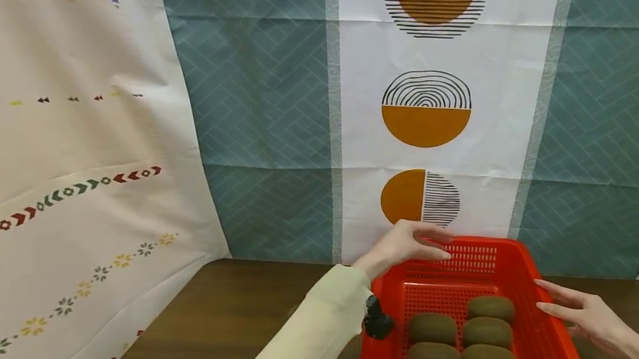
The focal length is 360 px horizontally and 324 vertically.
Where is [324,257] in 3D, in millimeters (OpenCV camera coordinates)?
(12, 185, 787)

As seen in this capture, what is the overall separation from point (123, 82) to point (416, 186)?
50.3cm

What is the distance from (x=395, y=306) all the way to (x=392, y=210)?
19.5 cm

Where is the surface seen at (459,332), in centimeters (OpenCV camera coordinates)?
(22.5, 27.8, 55.8)

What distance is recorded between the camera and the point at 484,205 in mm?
643

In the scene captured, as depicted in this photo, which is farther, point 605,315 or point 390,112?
point 390,112

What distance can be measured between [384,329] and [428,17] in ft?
1.644

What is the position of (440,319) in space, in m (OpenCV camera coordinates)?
(0.192, 0.249, 0.553)

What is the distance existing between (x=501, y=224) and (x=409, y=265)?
0.651ft

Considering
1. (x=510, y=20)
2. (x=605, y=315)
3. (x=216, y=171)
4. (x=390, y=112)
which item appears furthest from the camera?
(x=216, y=171)

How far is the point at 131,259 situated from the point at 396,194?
481 millimetres

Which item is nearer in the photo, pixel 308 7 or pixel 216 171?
pixel 308 7

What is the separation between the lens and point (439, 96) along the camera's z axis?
1.954 feet

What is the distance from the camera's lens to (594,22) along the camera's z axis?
48.9cm

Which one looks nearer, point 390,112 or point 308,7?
point 308,7

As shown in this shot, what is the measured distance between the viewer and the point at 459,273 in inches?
25.80

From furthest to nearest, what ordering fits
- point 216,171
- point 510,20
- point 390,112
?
point 216,171 → point 390,112 → point 510,20

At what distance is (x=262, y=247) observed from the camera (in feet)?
2.636

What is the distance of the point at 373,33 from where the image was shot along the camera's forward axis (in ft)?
1.879

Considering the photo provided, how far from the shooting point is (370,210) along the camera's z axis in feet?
2.335

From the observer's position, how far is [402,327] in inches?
22.73

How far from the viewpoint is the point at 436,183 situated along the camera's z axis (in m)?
0.648

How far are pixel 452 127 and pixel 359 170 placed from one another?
0.620 feet
